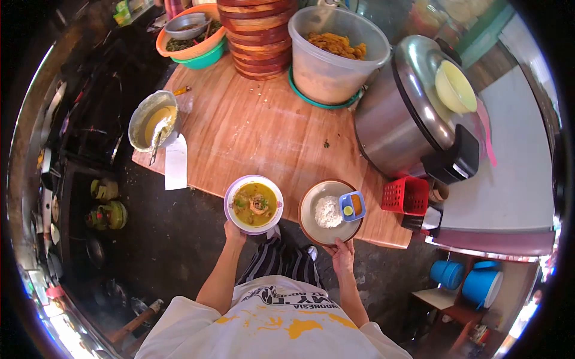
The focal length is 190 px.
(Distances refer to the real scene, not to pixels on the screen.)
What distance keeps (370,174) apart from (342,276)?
36.2cm

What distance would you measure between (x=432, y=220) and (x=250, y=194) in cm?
60.5

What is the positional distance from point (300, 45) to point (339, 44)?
0.197 m

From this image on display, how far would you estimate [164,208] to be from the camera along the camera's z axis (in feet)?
4.266

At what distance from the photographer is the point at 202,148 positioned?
0.599 meters

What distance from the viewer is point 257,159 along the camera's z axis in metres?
0.604

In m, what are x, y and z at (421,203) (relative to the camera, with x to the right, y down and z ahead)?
(0.452, 0.097, 0.488)

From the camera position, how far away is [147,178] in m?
1.370

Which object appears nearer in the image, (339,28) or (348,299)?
(348,299)

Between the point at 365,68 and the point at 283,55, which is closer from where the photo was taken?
the point at 365,68

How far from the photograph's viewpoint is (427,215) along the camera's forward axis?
47.2cm

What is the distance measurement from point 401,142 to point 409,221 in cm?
29.3

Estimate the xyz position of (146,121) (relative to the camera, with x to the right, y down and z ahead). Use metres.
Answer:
(-0.560, -0.215, 0.558)

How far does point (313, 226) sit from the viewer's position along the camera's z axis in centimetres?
55.6

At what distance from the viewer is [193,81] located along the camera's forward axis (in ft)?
2.109

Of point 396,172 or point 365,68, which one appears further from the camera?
point 396,172

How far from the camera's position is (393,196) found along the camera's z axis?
20.13 inches

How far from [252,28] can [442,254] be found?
238.0 cm

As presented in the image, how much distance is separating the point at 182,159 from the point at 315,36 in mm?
656

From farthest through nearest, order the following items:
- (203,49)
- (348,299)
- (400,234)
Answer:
(400,234), (203,49), (348,299)

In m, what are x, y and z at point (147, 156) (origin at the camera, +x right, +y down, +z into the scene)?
(-0.558, -0.075, 0.588)

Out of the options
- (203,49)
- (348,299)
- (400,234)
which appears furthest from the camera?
(400,234)

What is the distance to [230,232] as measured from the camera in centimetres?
49.2
